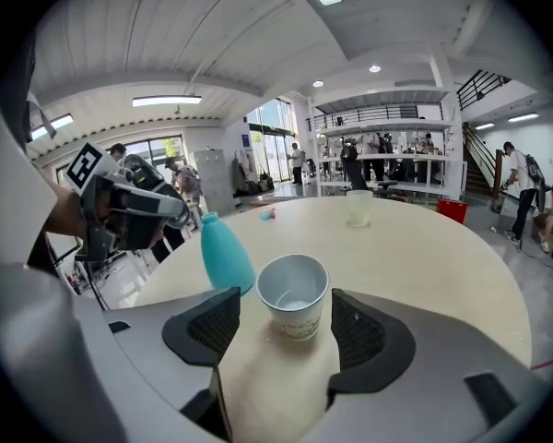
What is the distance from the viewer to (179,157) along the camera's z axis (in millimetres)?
3406

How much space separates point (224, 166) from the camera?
3853 millimetres

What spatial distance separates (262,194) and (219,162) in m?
1.705

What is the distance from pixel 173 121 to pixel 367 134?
4.514 meters

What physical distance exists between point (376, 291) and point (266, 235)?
1.058 feet

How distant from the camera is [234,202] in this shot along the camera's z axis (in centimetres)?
460.3

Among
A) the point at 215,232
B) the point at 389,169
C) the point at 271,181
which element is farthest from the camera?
the point at 271,181

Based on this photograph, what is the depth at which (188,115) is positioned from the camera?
2888 mm

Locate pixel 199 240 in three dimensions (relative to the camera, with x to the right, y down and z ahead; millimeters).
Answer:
(-291, 70, 487)

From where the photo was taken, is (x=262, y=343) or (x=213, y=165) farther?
(x=213, y=165)

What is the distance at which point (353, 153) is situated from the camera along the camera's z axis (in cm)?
132.8

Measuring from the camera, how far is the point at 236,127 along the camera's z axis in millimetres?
4296

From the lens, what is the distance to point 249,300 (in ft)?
0.683

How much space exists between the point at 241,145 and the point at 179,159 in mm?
2133

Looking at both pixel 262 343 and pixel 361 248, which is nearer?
pixel 262 343

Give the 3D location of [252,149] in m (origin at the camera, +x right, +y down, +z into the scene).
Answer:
(-0.937, -2.731, 4.889)

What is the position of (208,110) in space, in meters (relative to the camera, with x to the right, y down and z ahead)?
(-1.842, -2.970, 2.964)

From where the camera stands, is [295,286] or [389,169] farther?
[389,169]

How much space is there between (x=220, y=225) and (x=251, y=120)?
6.014 m

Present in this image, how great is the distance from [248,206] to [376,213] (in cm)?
385.7

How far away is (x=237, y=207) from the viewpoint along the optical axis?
455.7cm

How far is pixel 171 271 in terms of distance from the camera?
0.312m

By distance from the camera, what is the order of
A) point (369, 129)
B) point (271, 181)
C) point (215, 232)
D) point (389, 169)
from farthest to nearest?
point (271, 181) → point (389, 169) → point (369, 129) → point (215, 232)
